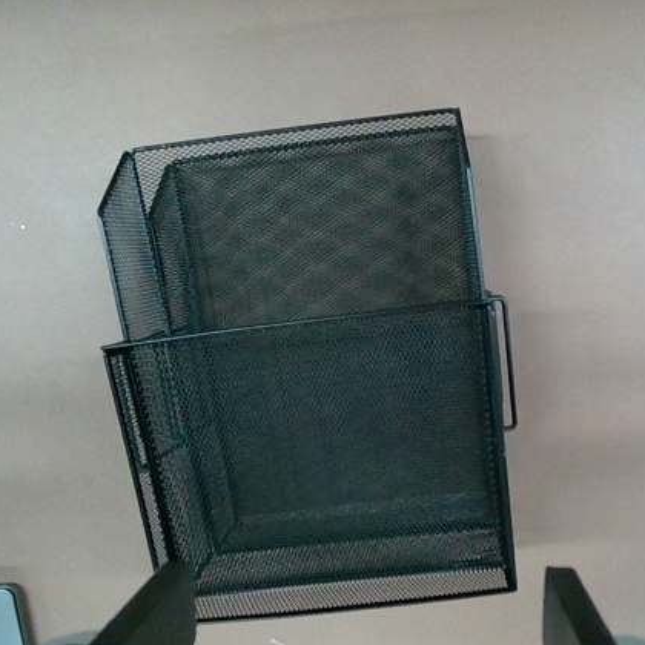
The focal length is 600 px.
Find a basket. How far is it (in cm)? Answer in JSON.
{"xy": [306, 378], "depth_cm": 52.2}
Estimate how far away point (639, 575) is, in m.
0.554
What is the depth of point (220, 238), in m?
0.506
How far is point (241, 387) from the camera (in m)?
0.524
